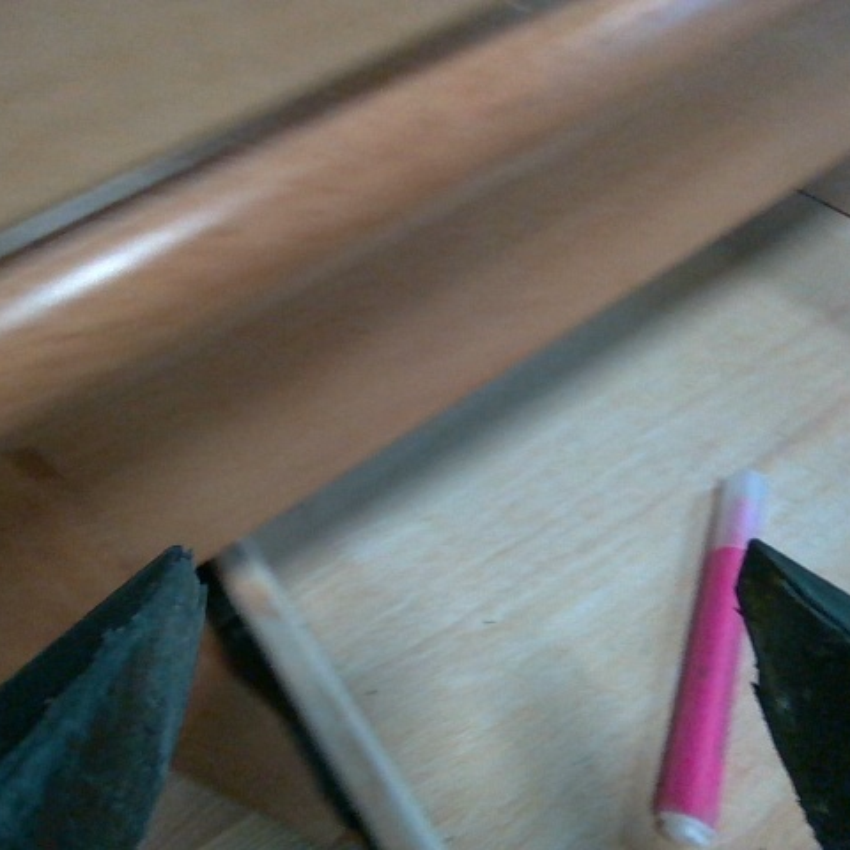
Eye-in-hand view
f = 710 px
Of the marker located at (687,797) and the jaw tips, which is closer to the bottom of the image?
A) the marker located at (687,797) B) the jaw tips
A)
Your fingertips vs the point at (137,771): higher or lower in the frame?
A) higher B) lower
A)
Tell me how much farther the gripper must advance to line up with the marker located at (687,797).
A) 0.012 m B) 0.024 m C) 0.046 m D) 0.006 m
C)
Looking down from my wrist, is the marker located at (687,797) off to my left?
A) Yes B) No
B)
